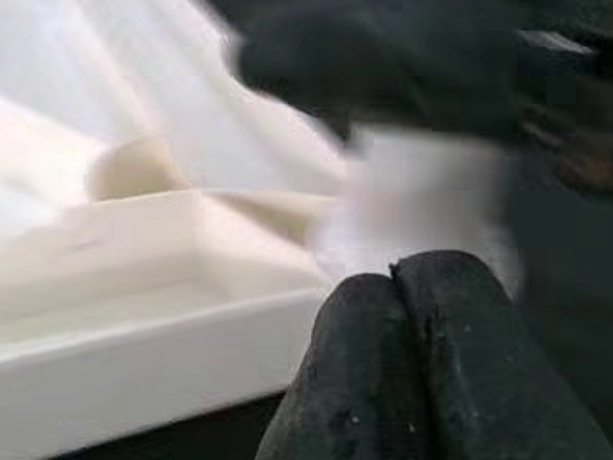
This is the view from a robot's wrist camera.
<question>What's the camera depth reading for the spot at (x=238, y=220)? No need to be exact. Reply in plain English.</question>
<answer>The depth is 20 centimetres.</answer>
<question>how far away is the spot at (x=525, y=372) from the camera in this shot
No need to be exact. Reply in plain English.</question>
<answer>About 7 centimetres.</answer>
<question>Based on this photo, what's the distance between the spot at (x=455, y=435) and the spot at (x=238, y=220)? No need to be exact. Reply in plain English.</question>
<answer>That's roughly 14 centimetres.</answer>
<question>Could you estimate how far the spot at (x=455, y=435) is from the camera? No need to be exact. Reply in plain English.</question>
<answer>Approximately 6 centimetres.</answer>
